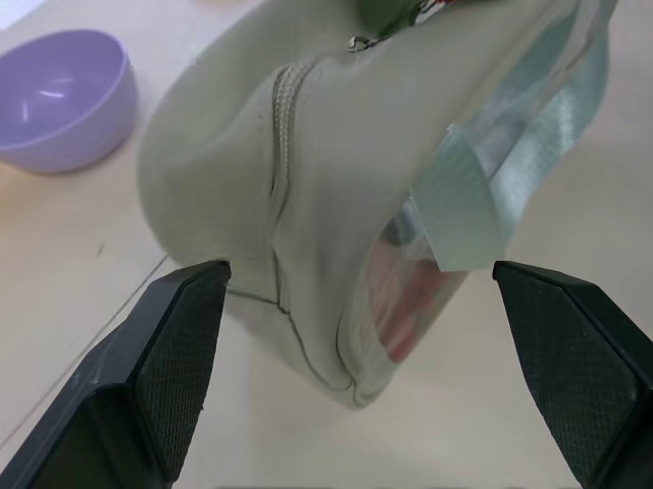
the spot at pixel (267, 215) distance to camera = 12.3 cm
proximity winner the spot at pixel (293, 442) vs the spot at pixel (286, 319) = the spot at pixel (286, 319)
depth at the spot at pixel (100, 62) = 33.0 cm
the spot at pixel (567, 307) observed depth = 7.4 cm
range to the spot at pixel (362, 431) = 19.5 cm
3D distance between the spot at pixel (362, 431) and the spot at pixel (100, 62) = 34.5 cm
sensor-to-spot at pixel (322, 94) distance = 10.8 cm
